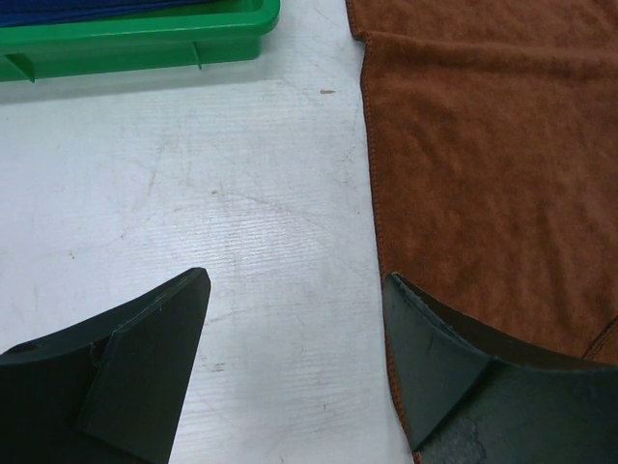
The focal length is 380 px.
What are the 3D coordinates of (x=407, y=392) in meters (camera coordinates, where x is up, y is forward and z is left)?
(-0.046, 0.112, -0.030)

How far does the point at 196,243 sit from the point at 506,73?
0.295m

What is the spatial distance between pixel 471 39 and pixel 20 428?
0.382 meters

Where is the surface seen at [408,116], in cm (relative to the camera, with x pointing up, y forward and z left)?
(9.8, 31.1, -8.4)

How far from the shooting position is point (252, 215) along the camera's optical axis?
0.292m

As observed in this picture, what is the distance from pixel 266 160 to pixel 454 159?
0.152m

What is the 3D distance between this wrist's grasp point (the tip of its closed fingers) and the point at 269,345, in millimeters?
148

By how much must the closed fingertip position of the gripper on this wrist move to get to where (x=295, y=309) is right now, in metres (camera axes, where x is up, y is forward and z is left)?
(-0.038, 0.136, 0.003)

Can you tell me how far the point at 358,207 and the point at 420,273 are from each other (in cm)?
7.0

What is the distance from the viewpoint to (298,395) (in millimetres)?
278

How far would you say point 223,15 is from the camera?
0.243 metres

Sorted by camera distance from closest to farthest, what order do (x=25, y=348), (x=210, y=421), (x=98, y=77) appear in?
(x=25, y=348)
(x=210, y=421)
(x=98, y=77)

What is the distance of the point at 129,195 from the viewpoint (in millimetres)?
286

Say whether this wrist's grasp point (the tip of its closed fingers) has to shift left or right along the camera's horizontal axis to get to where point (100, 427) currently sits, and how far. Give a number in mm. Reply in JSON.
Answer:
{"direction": "left", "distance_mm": 36}

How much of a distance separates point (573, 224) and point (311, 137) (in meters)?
0.227

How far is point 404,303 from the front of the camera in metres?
0.117

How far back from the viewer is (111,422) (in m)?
0.079

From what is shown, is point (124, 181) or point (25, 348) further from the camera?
point (124, 181)

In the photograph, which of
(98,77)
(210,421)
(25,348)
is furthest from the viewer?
(98,77)

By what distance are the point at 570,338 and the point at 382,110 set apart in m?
0.235

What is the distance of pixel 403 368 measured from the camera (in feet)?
0.388

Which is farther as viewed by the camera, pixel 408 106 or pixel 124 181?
pixel 408 106

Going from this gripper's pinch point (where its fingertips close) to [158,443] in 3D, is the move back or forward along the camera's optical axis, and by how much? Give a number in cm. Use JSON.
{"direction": "back", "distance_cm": 4.6}

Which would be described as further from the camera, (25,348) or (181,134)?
(181,134)

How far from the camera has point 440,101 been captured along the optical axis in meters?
0.315

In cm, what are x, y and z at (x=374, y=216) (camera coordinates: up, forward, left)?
(1.6, 29.9, -5.3)

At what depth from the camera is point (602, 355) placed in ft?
0.976
